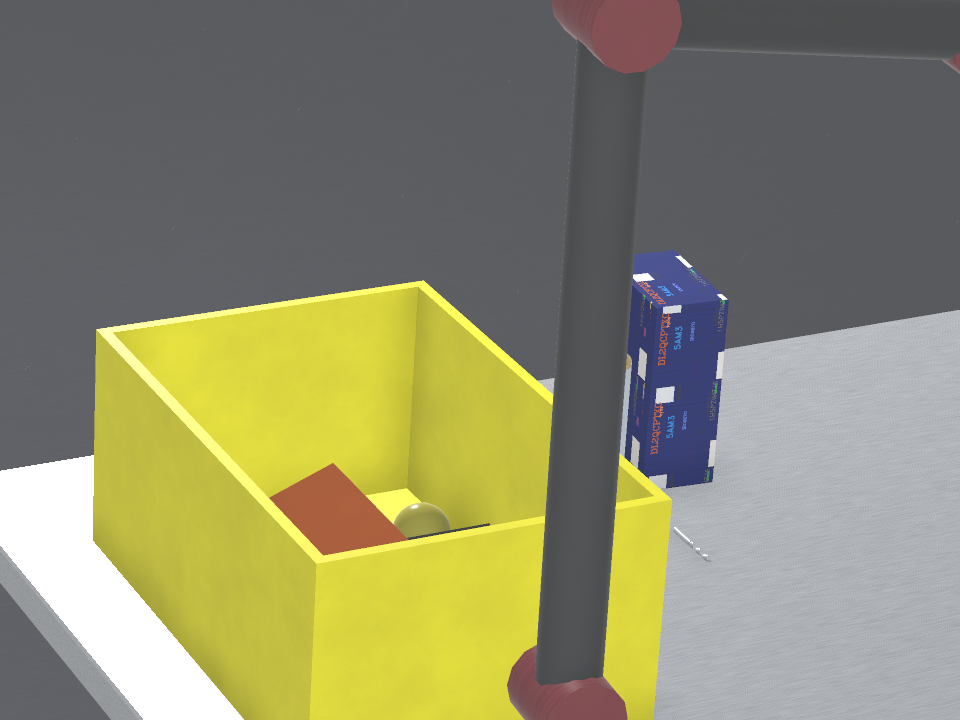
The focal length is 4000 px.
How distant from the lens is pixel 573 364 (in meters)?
2.342

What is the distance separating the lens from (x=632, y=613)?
8.805ft

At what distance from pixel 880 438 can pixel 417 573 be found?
675 mm

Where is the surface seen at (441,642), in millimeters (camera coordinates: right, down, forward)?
(-25, 185, 2620)

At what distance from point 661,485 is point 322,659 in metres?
0.536

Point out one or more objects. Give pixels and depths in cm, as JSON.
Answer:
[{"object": "box", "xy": [674, 370], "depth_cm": 301.1}]

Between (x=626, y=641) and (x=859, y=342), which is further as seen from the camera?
(x=859, y=342)

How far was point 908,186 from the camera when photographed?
5712mm

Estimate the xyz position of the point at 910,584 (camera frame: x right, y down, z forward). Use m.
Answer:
(0.316, 0.165, 2.934)

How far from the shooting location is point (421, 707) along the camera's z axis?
2.635 m

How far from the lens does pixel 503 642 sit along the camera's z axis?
2.644 meters

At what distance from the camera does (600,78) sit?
7.429 ft

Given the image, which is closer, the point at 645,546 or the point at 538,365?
the point at 645,546

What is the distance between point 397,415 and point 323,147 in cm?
275.5

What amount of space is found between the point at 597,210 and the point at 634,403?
75.4cm

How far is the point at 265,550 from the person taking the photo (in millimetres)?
2623

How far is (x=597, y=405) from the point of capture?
7.712 feet

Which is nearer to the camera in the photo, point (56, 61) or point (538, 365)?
point (538, 365)
